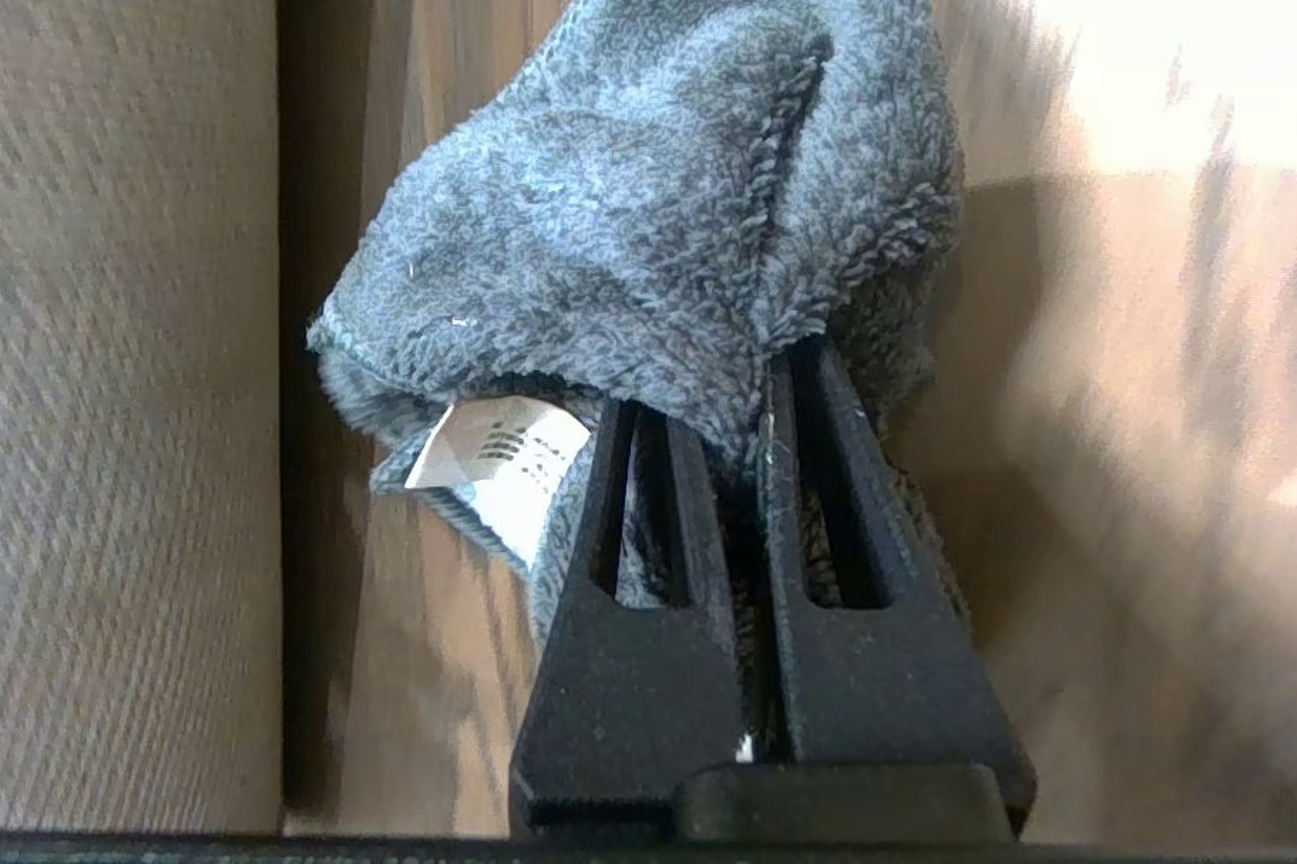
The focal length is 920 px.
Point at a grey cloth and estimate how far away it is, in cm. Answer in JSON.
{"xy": [682, 207], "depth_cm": 10.9}
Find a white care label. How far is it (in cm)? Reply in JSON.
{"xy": [506, 441], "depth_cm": 12.6}
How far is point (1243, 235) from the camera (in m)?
0.104
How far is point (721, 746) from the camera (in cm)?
7.1
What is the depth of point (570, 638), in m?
0.080
